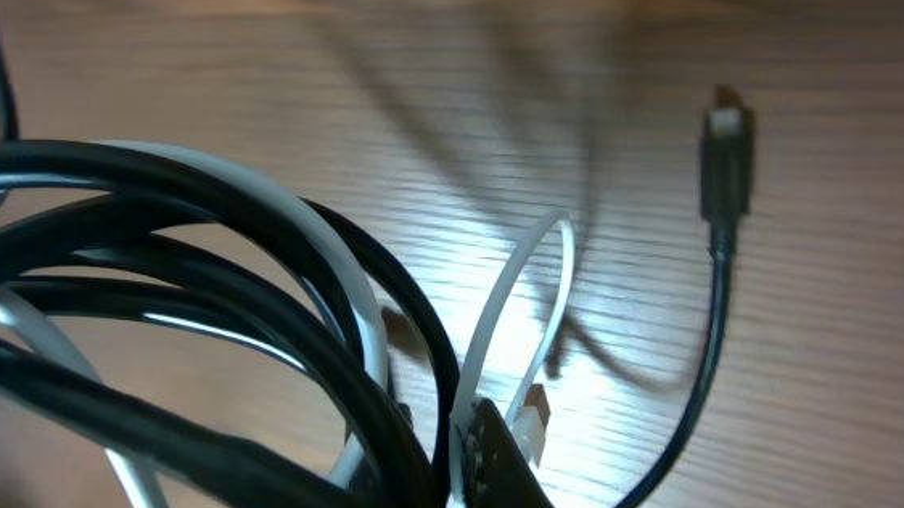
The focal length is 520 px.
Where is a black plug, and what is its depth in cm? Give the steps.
Position in the image: (729, 124)
Endpoints: (721, 256), (730, 89)
Size in pixels = sqrt((730 - 721)^2 + (256 - 89)^2) = 167 px
Physical size ≈ 4.3 cm
Distance from the camera = focal length * physical size / size in pixels = 520 * 4.3 / 167 = 13.4 cm
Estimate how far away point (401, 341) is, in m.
0.190
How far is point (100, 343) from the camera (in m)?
0.260
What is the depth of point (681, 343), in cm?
15.3
